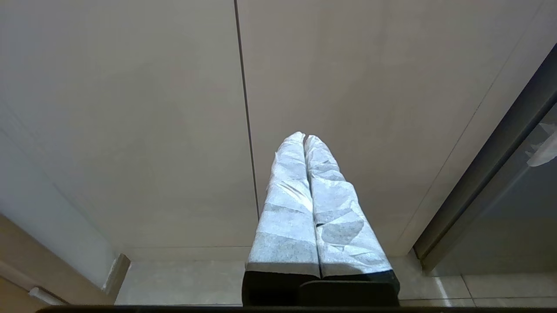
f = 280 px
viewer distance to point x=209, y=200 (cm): 79.0
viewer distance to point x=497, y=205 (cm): 65.3
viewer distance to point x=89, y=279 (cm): 90.8
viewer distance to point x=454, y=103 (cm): 55.8
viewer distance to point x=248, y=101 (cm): 55.3
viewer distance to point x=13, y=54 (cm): 47.5
